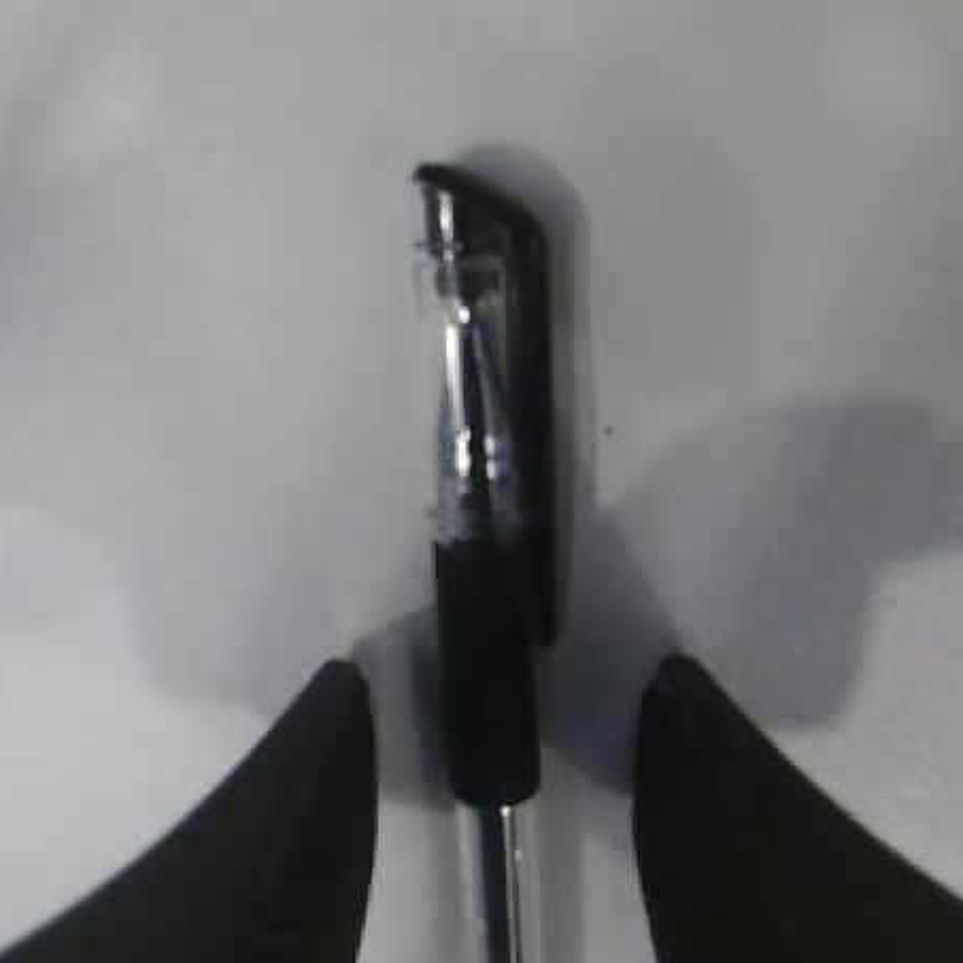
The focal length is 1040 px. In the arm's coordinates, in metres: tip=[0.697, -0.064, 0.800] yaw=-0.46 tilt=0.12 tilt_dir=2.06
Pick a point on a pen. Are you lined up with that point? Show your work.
Pen: at (490, 640)
Spot straight below the gripper: (500, 687)
Offset right in the image: about 0.000 m
Offset up in the image: about 0.010 m
Image right, in the arm's axes = (cos(yaw), sin(yaw)) = (cos(-0.46), sin(-0.46)) = (0.896, -0.444)
Image up, in the arm's axes = (-sin(yaw), cos(yaw)) = (0.444, 0.896)
Move = offset right * image right + offset up * image up = 0.000 * (0.896, -0.444) + 0.010 * (0.444, 0.896) = (0.004, 0.009) m
Target = tip + move = (0.697, -0.064) + (0.004, 0.009) = (0.701, -0.055) m
Length of the move = sqrt(0.004^2 + 0.009^2) = 0.010 m
Lined up (within 0.02 m)? 0.010 < 0.02, so yes
